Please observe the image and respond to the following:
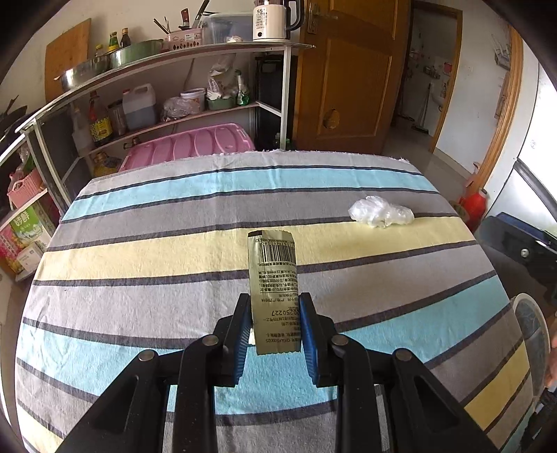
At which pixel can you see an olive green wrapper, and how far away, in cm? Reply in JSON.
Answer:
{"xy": [273, 275], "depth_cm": 11.9}

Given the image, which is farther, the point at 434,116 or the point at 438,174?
the point at 434,116

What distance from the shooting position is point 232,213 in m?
0.204

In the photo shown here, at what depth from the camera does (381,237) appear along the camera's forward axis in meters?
0.192

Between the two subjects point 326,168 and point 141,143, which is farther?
point 141,143

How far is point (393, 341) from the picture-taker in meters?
0.127

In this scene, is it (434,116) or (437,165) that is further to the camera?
(434,116)

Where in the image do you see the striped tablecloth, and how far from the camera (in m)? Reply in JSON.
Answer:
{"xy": [139, 258], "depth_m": 0.163}

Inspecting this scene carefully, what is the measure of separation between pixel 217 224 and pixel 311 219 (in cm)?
8.9

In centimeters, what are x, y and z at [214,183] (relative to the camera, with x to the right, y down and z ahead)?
(-7.2, -7.1, 23.7)

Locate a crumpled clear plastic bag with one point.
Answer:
(381,212)

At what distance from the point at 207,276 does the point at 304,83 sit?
102.5 centimetres

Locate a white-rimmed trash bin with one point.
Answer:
(531, 335)

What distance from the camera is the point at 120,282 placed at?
146mm

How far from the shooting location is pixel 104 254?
16.2 cm

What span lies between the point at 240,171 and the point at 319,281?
171 millimetres

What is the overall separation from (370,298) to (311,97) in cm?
105.2

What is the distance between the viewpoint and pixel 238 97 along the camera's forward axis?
87.2 cm

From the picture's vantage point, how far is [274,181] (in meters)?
0.243

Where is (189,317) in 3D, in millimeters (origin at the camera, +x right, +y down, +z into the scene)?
(-61, 51, 134)

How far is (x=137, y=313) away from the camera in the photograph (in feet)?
0.430
